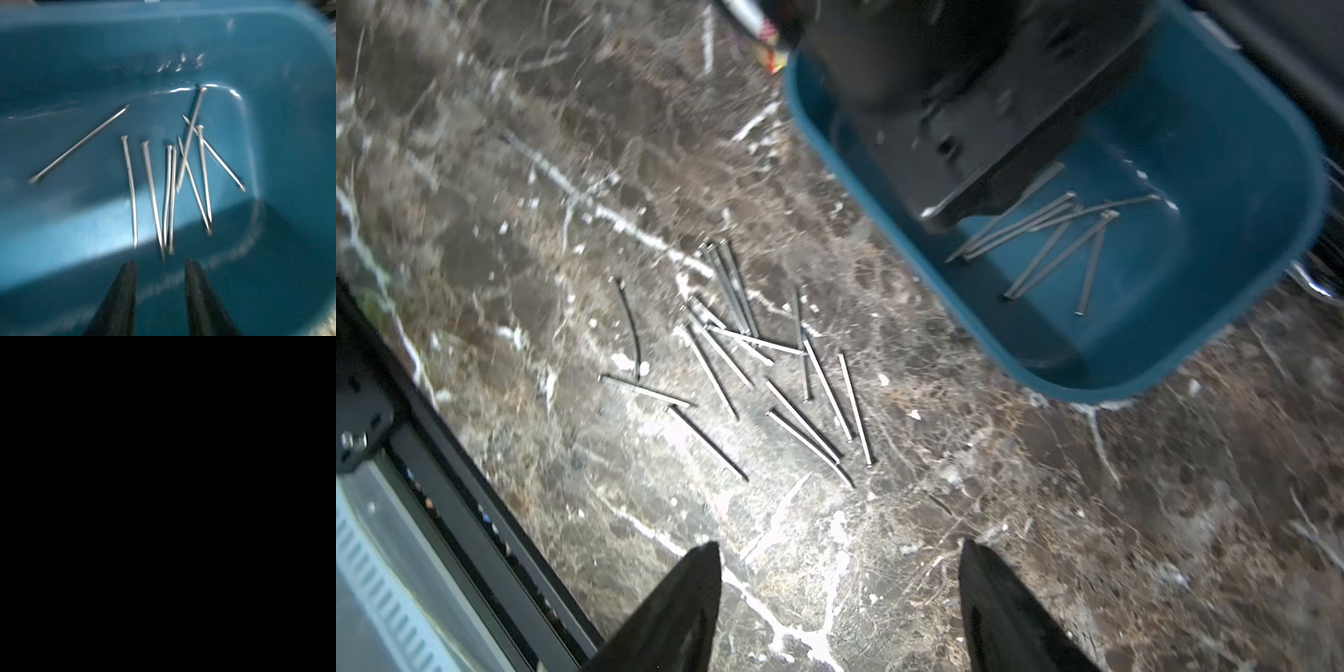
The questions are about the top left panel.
Q: Are my fingertips within 0.16 m of the teal storage box at pixel [305, 122]?
A: Yes.
